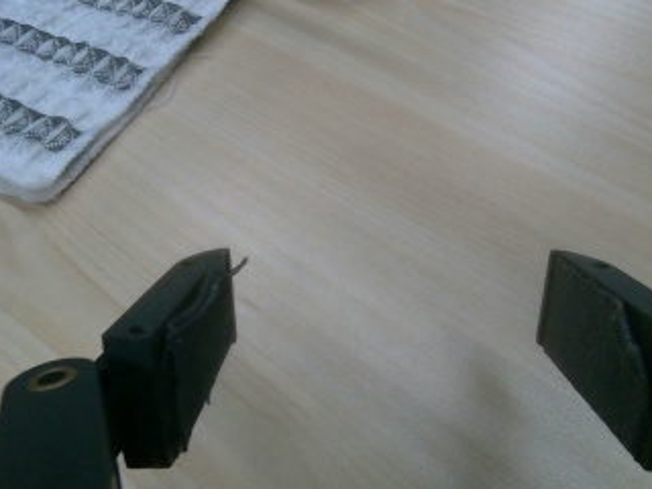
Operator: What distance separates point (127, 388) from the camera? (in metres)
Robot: About 0.064 m.
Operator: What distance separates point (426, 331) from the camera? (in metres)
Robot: About 0.124 m.
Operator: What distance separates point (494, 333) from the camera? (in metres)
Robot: About 0.122 m.
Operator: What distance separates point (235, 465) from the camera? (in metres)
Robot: About 0.111 m.
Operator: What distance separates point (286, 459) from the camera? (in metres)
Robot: About 0.111 m.
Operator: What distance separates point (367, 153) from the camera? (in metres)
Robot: About 0.156 m.
